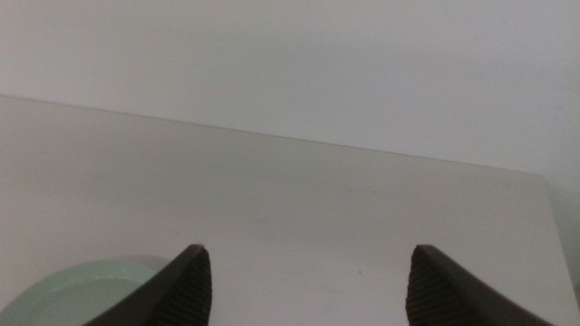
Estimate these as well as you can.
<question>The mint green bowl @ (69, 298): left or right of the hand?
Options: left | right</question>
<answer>left</answer>
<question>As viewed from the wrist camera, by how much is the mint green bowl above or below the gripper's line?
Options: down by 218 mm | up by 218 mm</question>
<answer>down by 218 mm</answer>
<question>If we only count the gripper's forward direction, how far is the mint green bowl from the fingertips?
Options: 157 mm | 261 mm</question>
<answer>261 mm</answer>
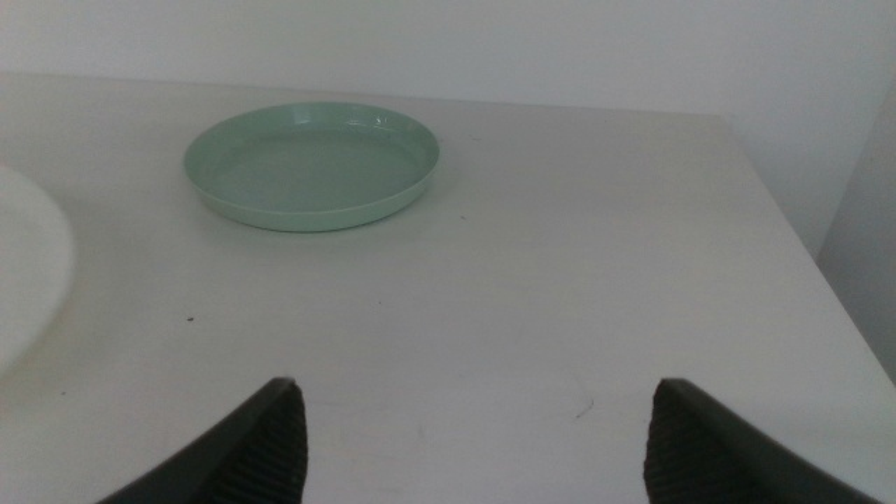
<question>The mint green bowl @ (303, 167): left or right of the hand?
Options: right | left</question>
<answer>left</answer>
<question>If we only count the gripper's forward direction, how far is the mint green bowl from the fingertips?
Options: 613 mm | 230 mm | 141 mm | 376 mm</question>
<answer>376 mm</answer>
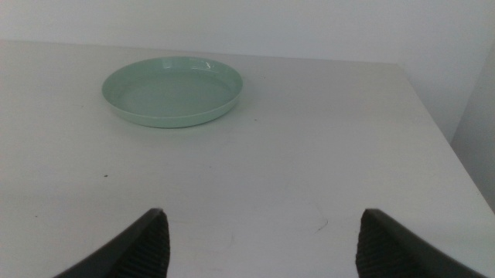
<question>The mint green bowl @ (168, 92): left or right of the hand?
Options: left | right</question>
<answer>left</answer>
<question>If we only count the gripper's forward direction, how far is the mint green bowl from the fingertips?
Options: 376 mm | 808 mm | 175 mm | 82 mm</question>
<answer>376 mm</answer>
